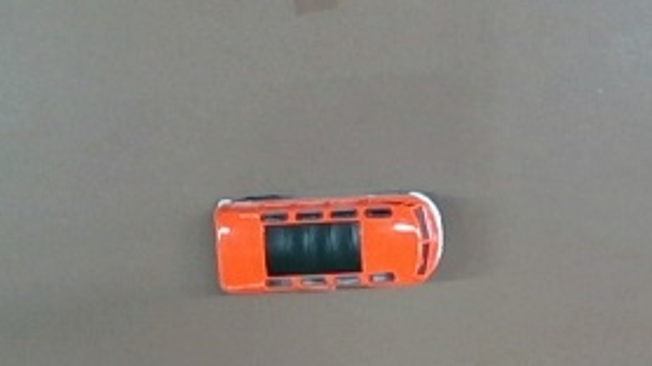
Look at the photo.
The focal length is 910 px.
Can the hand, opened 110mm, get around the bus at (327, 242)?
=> yep
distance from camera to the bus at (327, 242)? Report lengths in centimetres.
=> 47.9cm
